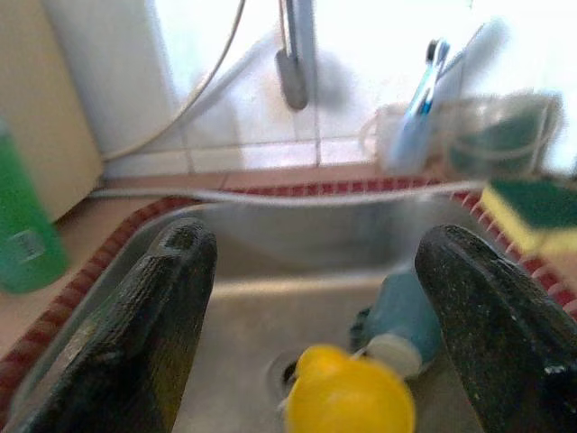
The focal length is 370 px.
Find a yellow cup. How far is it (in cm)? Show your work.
Pixel: (351, 393)
Edge pixels: (291, 388), (407, 388)
Apparent size = 407 - 291 = 116 px
Physical size ≈ 10.1 cm
Distance = focal length × physical size / apparent size = 370 × 10.1 / 116 = 32.2 cm
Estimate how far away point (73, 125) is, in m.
0.43
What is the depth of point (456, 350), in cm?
8.3
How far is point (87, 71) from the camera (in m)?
0.47
